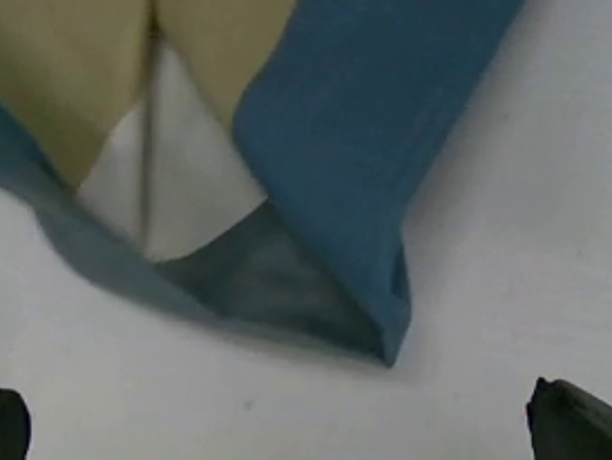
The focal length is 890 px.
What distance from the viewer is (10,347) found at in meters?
0.355

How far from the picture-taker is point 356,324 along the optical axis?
0.272 metres

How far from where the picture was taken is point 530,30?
0.895ft

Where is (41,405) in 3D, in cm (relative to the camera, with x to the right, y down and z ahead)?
(-10.6, 7.0, 34.8)

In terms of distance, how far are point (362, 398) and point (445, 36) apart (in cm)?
12.0

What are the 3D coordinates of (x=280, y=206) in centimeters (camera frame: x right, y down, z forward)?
(-0.7, -0.6, 25.5)

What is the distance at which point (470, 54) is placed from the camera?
0.244 m

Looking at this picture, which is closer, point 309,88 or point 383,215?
point 383,215

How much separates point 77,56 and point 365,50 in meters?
0.116

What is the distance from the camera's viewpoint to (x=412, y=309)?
11.11 inches

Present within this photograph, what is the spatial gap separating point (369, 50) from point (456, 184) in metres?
0.053

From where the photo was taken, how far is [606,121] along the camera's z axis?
26.3 centimetres

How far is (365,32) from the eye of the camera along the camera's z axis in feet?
0.847

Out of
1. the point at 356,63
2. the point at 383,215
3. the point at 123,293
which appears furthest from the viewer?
the point at 123,293

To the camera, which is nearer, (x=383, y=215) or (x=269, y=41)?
(x=383, y=215)

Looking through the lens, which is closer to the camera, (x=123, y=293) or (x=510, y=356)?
(x=510, y=356)

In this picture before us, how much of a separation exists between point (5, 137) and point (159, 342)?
9.2cm

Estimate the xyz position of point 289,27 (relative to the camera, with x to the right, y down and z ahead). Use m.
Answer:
(-0.005, -0.060, 0.271)

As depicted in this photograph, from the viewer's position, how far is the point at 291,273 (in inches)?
11.68

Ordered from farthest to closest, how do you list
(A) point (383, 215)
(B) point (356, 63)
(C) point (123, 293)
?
(C) point (123, 293), (B) point (356, 63), (A) point (383, 215)

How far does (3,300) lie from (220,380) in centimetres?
10.4

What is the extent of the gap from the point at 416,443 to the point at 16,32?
204 millimetres

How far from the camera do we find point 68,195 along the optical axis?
12.63 inches
